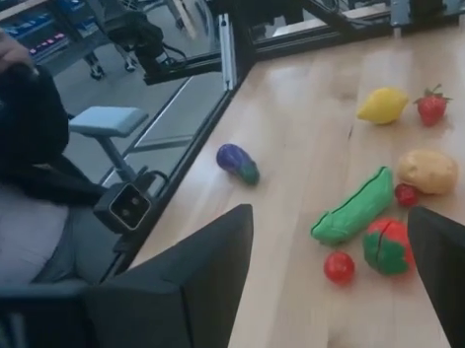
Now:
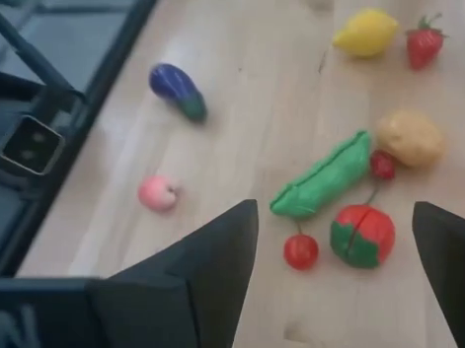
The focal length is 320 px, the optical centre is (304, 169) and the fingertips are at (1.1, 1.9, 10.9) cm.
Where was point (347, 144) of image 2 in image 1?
[371, 178]
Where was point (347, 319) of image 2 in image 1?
[385, 326]
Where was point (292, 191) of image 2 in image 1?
[328, 217]
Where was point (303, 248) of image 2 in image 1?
[340, 264]
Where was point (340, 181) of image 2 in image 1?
[369, 209]
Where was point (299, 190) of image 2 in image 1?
[334, 216]
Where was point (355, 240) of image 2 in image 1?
[383, 243]
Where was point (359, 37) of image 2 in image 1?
[378, 108]
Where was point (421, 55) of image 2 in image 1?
[429, 114]
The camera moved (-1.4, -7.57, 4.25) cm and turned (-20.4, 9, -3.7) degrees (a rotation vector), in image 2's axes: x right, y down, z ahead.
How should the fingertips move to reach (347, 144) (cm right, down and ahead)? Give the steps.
Same point in image 1: (371, 178)
Lens distortion: small
Without the rotation = (371, 178) rotated by (20.4, -9, 3.7) degrees = (325, 64)
Shift in y = 64 - 144 = -80 px
Pixels from centre = 64 - 169 = -105 px
Depth = (focal length * move down - pixels from centre * move ahead) / shift = (320 * (-7.57) - (-105) * 4.25) / (-80) = (-2422.4 - (-446.25)) / (-80) = -1976.15 / (-80) = 24.7 cm
Right of the camera = (x - centre x) * depth / focal length = (347 - 304) * 24.7 / 320 = 3.3 cm
Down from the camera = (y - centre y) * depth / focal length = (144 - 169) * 24.7 / 320 = -1.9 cm
From the fingertips = (right, down, depth) - fingertips = (3.3, -1.9, 24.7) - (1.1, 1.9, 10.9) = (2.2, -3.8, 13.8) cm
Is that point where the fingertips would close? no
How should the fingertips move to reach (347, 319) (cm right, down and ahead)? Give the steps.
Same point in image 1: (385, 326)
Lens distortion: small
Without the rotation = (385, 326) rotated by (20.4, -9, 3.7) degrees = (322, 202)
Shift in y = 202 - 319 = -117 px
Pixels from centre = 202 - 169 = 33 px
Depth = (focal length * move down - pixels from centre * move ahead) / shift = (320 * (-7.57) - 33 * 4.25) / (-117) = (-2422.4 - 140.25) / (-117) = -2562.65 / (-117) = 21.9 cm
Right of the camera = (x - centre x) * depth / focal length = (347 - 304) * 21.9 / 320 = 2.9 cm
Down from the camera = (y - centre y) * depth / focal length = (319 - 169) * 21.9 / 320 = 10.3 cm
From the fingertips = (right, down, depth) - fingertips = (2.9, 10.3, 21.9) - (1.1, 1.9, 10.9) = (1.8, 8.4, 11.0) cm
Is that point where the fingertips would close? no
